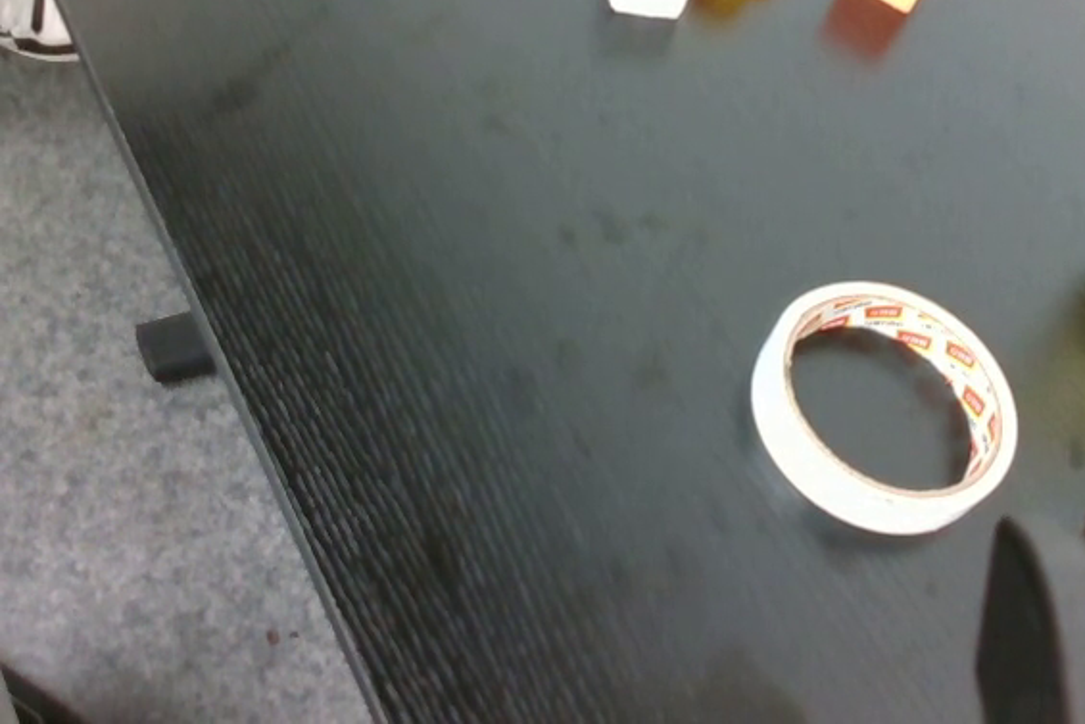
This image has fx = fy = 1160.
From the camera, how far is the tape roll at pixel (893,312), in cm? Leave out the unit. 41.5
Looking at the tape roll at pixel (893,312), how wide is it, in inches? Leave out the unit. 3.4
